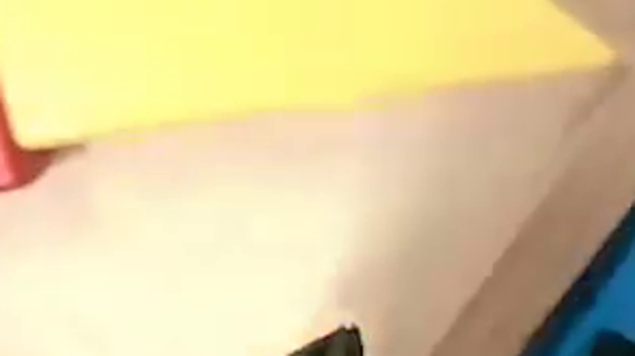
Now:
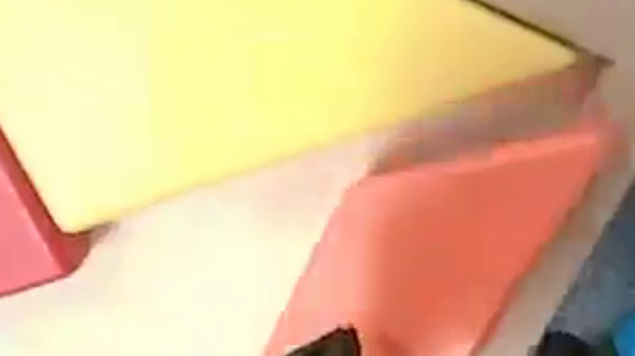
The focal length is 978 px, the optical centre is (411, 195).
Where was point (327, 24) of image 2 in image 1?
out of view
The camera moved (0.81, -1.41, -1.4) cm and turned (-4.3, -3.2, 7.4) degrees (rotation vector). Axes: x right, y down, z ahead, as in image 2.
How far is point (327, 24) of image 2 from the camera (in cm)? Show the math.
In image 1: out of view, so can't triangulate
Depth ~ 11.4 cm
